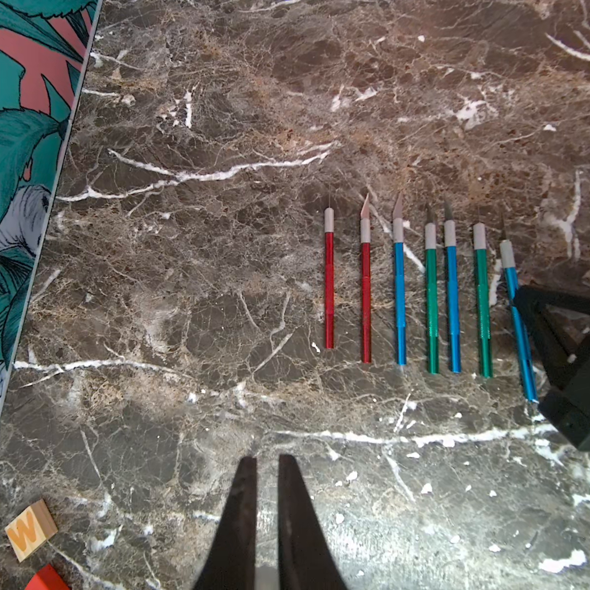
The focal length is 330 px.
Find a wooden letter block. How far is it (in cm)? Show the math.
Pixel: (31, 527)
Opposite edges: (18, 515), (42, 543)
Span in the image = √((42 − 18)² + (543 − 515)²) = 37 px
Actual span ≈ 3.0 cm
Depth = focal length × actual span / span in the image = 330 × 3.0 / 37 = 26.8 cm
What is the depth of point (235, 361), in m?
0.289
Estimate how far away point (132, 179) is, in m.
0.338
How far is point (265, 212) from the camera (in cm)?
30.9
